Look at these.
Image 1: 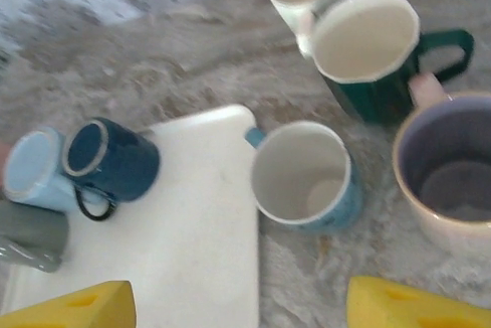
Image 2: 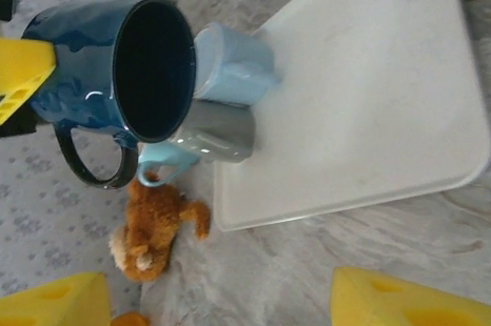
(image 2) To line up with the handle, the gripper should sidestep left.
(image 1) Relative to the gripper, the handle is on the right.
